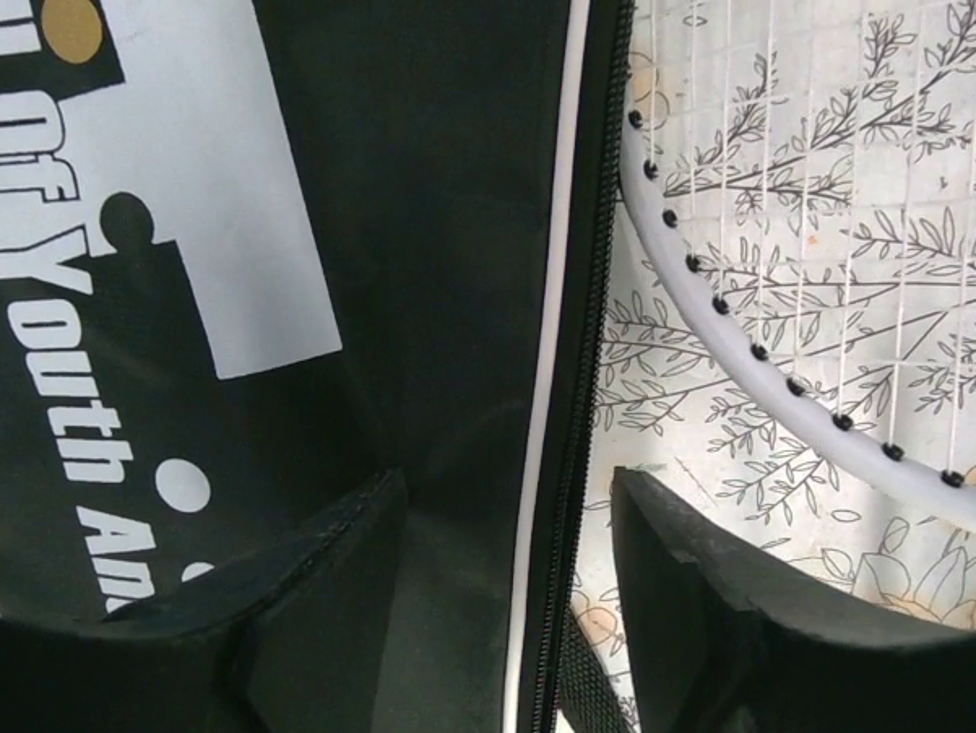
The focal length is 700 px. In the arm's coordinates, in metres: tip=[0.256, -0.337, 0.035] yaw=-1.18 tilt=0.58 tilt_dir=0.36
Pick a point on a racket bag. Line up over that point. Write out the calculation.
Racket bag: at (216, 226)
Spot straight below the gripper: (504, 485)
Offset right in the picture ≈ -0.054 m
Offset up in the picture ≈ 0.053 m
Picture right, in the arm's axes = (cos(yaw), sin(yaw)) = (cos(-1.18), sin(-1.18)) = (0.381, -0.925)
Picture up, in the arm's axes = (-sin(yaw), cos(yaw)) = (0.925, 0.381)
Move = offset right × picture right + offset up × picture up = -0.054 × (0.381, -0.925) + 0.053 × (0.925, 0.381) = (0.028, 0.070) m
Target = tip + move = (0.256, -0.337) + (0.028, 0.070) = (0.284, -0.267) m
Length of the move = √(0.028² + 0.070²) = 0.075 m
Already lined up (within 0.02 m)? 0.075 ≥ 0.02, so no
